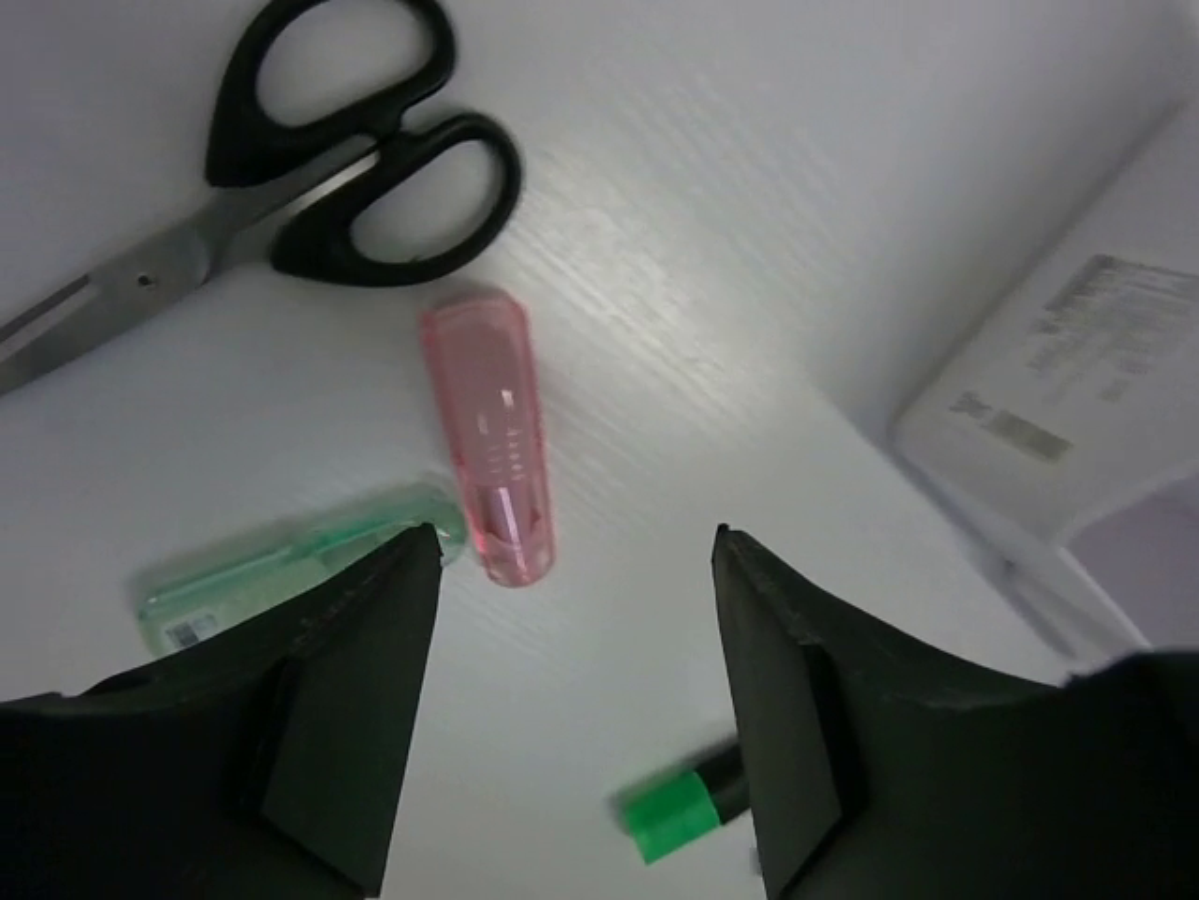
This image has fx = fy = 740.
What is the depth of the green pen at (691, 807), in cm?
26.8
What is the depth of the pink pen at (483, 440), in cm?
19.7
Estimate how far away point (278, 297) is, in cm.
17.3
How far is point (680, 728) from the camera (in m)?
0.270
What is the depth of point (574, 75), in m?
0.173
